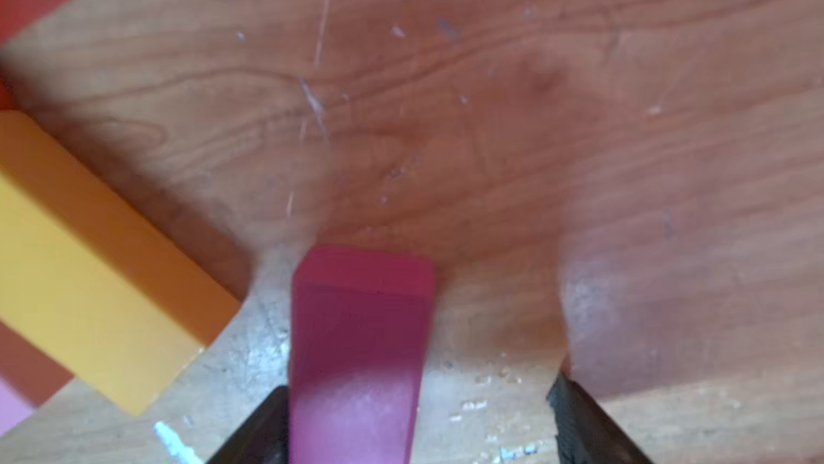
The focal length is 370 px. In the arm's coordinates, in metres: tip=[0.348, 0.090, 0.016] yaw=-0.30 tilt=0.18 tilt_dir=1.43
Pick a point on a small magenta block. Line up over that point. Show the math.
Small magenta block: pixel (357, 374)
Spot straight below the gripper: (429, 390)
Error right in the picture ≈ -0.015 m
Error up in the picture ≈ 0.018 m
Picture right, in the arm's axes = (cos(yaw), sin(yaw)) = (cos(-0.30), sin(-0.30)) = (0.955, -0.296)
Picture up, in the arm's axes = (-sin(yaw), cos(yaw)) = (0.296, 0.955)
Move = error right · picture right + error up · picture up = -0.015 · (0.955, -0.296) + 0.018 · (0.296, 0.955) = (-0.009, 0.022) m
Target = tip + move = (0.348, 0.090) + (-0.009, 0.022) = (0.339, 0.112) m
Distance to move = √((-0.009)² + 0.022²) = 0.024 m
Already lined up (within 0.02 m)? 0.024 ≥ 0.02, so no
